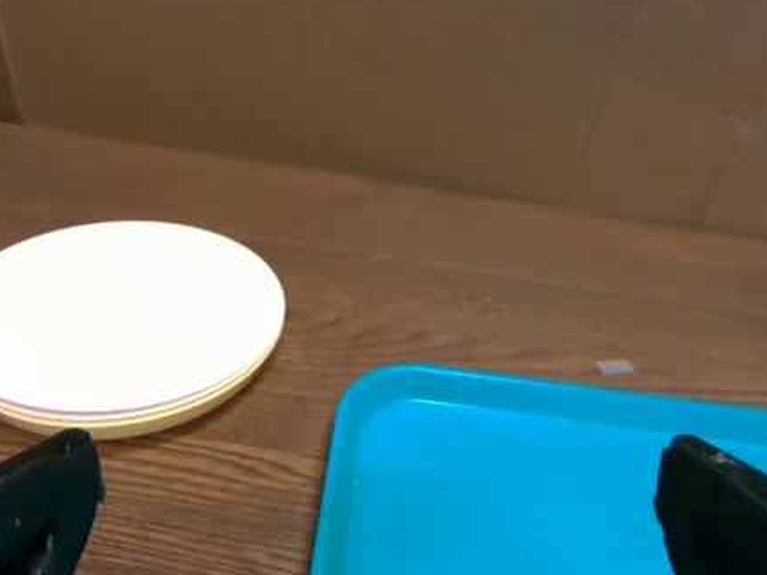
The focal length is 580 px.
[request] If we only count the gripper's forward direction, how far is the white plate seen at (118, 314) from the fingertips? Use centimeters.
[reply] 24
[request] Sideways adjustment for the tray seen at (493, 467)? Use centimeters. Count right as positive.
[reply] 6
[request] How big is the sideways gap from the hand to the white plate seen at (118, 314), and which way? Use centimeters. Use signs: + is right.
[reply] -17
[request] please estimate depth for the tray
Use centimeters.
[reply] 31
